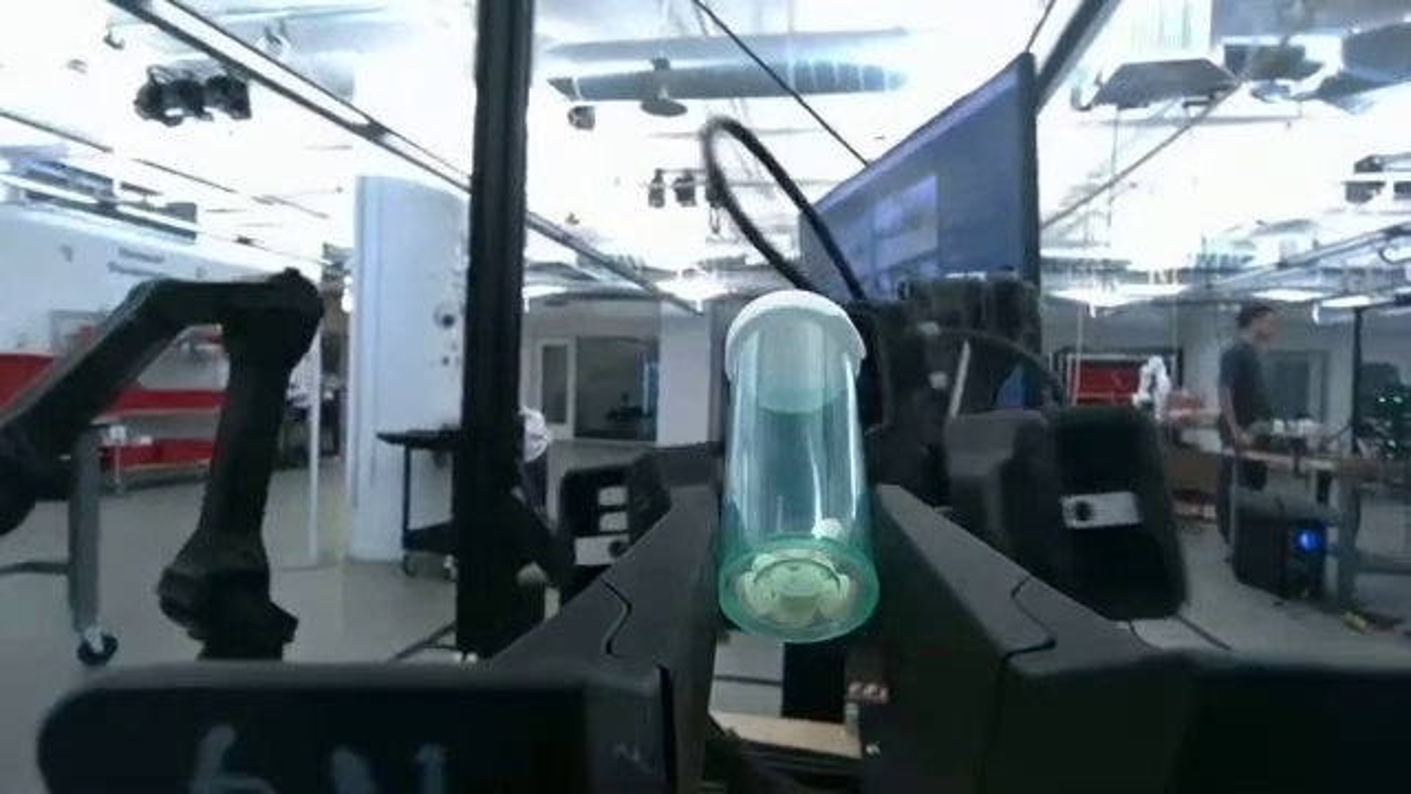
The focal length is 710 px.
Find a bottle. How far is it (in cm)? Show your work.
Location: (794, 468)
Opposite edges: (724, 466), (865, 466)
Apparent size = 865 - 724 = 141 px
Actual size: about 2.1 cm
Distance = focal length * actual size / apparent size = 710 * 2.1 / 141 = 10.6 cm
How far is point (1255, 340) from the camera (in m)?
4.410
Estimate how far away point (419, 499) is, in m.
3.926
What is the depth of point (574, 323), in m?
4.699
